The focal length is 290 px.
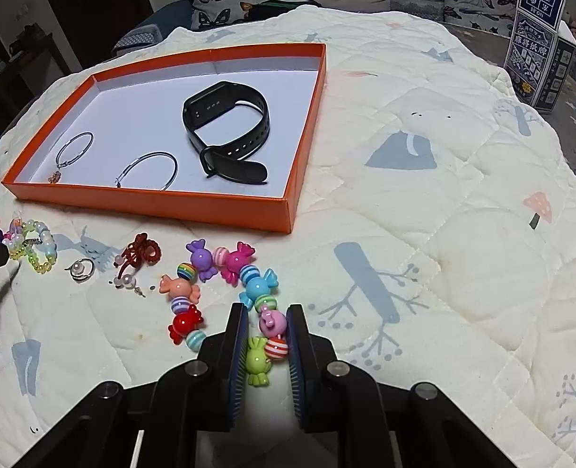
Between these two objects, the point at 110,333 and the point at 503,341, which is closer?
the point at 503,341

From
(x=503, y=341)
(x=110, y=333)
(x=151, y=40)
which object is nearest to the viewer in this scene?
(x=503, y=341)

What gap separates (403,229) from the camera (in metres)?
0.142

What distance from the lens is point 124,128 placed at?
9.18 inches

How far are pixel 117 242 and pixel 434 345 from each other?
0.618 feet

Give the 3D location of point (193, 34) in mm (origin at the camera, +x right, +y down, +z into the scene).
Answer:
(-143, -317, 362)

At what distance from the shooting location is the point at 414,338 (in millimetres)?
113

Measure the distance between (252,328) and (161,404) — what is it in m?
0.069

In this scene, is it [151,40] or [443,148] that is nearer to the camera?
[443,148]

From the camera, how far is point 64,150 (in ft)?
0.769

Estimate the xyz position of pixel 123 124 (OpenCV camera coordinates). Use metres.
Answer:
(-0.160, -0.109, 0.237)

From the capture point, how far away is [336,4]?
124.2cm

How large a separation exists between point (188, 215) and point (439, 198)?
143 millimetres

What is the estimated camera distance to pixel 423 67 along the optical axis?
0.761 feet

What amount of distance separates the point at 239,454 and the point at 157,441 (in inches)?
2.65

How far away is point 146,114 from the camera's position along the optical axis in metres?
0.239

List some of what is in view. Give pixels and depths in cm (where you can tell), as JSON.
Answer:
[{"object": "orange tray", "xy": [169, 204], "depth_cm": 15.0}, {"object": "quilted bed cover", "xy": [452, 240], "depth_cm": 13.4}, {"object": "candy-bead bracelet", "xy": [230, 282]}]

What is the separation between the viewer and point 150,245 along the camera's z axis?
153mm
